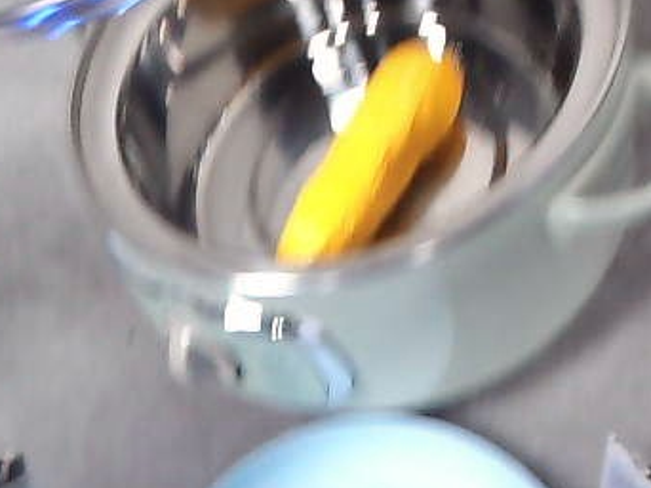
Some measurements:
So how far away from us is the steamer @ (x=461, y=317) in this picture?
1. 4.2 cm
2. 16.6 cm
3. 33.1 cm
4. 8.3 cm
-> 3. 33.1 cm
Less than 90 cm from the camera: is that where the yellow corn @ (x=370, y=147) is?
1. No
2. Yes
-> 2. Yes
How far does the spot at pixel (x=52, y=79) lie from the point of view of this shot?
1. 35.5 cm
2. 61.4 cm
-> 2. 61.4 cm
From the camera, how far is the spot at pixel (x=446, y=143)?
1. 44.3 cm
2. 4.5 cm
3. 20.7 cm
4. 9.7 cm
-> 1. 44.3 cm
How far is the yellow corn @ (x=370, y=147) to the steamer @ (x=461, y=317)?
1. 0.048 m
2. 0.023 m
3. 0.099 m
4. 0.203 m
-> 3. 0.099 m
